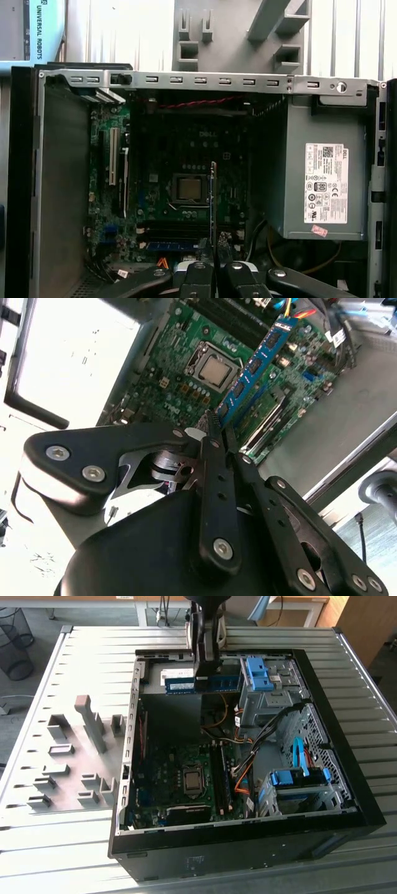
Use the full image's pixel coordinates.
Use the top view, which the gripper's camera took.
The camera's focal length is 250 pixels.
Prompt: Distance of the grey power supply at x=322, y=180 from the lens? Tell me briefly.
Response: I'd estimate 23.7 centimetres.

Prompt: Let me know whether the grey power supply at x=322, y=180 exceeds 20 centimetres in width. Yes or no?
Response: no

